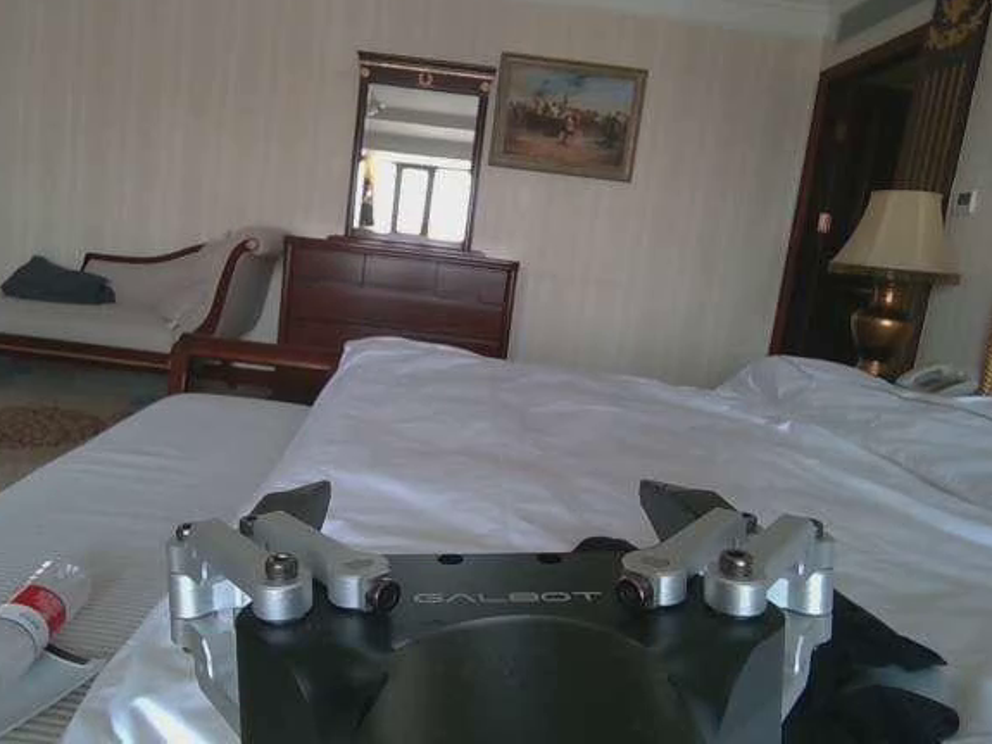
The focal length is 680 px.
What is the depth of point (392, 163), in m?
3.656
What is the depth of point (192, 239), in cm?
371.7
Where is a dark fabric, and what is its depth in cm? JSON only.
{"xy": [42, 278], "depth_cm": 337.6}
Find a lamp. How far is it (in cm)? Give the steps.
Location: (897, 247)
Opposite edges: (854, 337), (940, 196)
Span in pixels = √((940 − 854)² + (337 − 196)²) = 165 px
Real span ≈ 58.0 cm
Depth = focal length × real span / span in pixels = 680 × 58.0 / 165 = 239.0 cm
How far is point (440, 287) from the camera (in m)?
3.320
